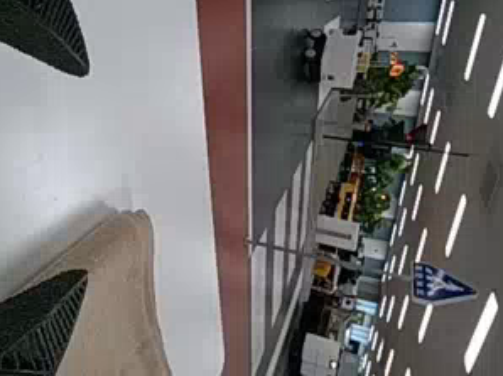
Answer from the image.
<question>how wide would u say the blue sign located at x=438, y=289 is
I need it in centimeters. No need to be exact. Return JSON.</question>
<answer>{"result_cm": 41}</answer>
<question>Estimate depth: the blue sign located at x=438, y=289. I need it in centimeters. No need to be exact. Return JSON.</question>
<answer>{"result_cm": 291}</answer>
